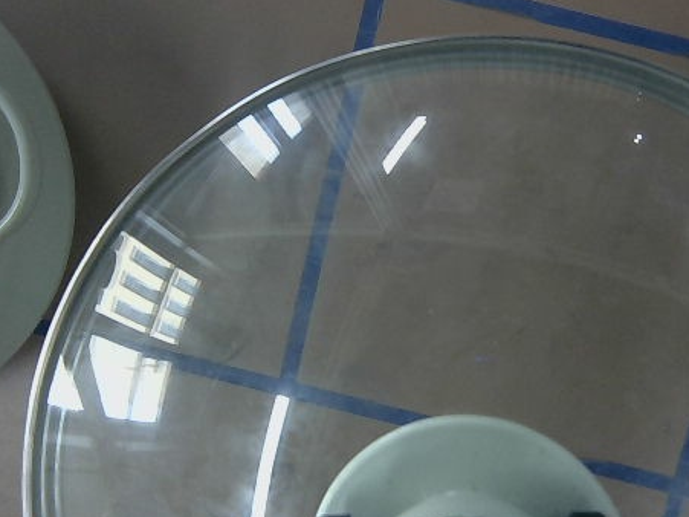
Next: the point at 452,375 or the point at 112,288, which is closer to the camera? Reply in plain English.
Measured from the camera, the closer of the point at 452,375 and the point at 112,288 is the point at 112,288.
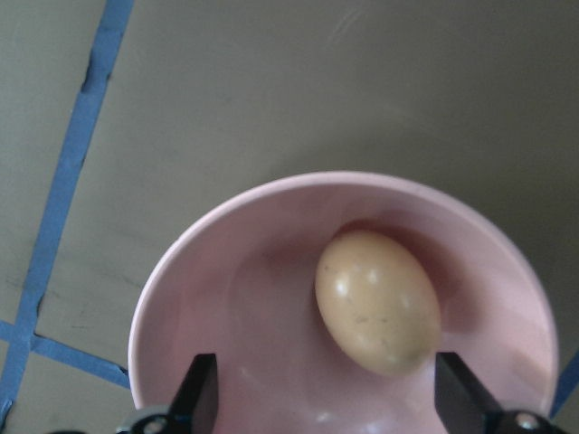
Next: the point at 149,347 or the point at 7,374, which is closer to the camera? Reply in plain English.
Measured from the camera, the closer of the point at 149,347 and the point at 7,374 is the point at 149,347.
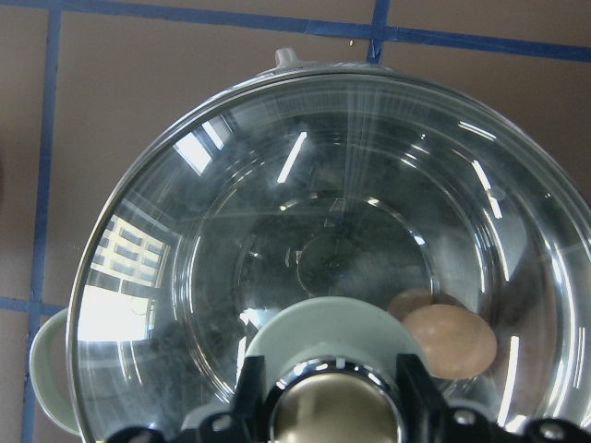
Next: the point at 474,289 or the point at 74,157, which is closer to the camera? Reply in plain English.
Measured from the camera, the closer of the point at 474,289 and the point at 74,157 is the point at 474,289.
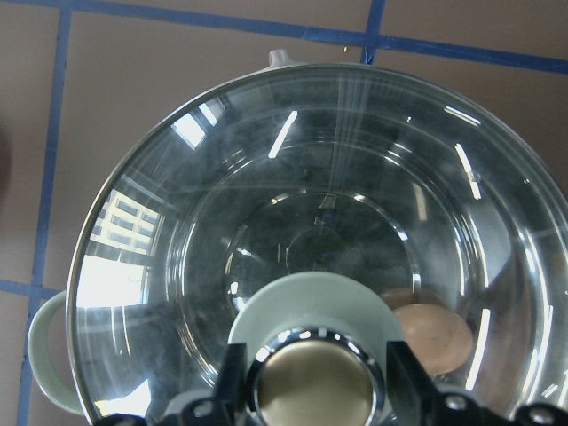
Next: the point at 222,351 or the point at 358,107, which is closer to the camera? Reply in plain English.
Measured from the camera, the closer of the point at 222,351 and the point at 358,107 is the point at 358,107.
